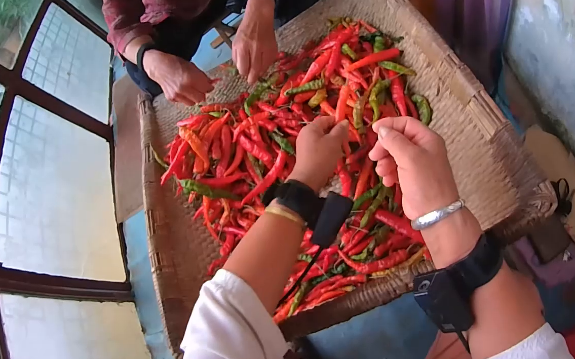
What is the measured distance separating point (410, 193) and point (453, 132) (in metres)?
0.205

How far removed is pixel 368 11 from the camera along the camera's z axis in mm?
537

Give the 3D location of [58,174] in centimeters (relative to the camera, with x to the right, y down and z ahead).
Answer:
(-89.2, -0.8, 96.9)

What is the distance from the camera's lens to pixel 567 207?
1.435 feet

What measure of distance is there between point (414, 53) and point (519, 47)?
11.29 inches

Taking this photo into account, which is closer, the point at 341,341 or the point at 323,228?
the point at 323,228

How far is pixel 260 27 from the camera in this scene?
51.8cm

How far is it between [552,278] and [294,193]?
0.539m

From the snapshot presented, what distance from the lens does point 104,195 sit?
1.165m

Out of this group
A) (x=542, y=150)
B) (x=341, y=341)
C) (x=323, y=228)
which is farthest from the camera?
(x=341, y=341)

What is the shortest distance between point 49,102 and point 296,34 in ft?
3.733

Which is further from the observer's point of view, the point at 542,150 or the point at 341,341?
the point at 341,341

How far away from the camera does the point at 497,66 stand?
22.51 inches

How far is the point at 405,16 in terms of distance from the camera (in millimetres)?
447

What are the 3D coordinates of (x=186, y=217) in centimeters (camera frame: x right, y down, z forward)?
(-18.8, 7.1, 55.8)

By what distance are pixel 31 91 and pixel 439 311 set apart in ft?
4.883

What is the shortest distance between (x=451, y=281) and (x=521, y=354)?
108 millimetres

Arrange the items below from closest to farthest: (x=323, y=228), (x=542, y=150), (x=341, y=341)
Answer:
(x=323, y=228)
(x=542, y=150)
(x=341, y=341)

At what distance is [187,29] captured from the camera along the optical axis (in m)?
0.810

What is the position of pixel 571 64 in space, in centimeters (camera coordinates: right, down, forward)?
(50.0, -20.1, 35.1)

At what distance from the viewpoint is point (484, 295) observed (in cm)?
22.2

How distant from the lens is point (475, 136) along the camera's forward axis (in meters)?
0.365
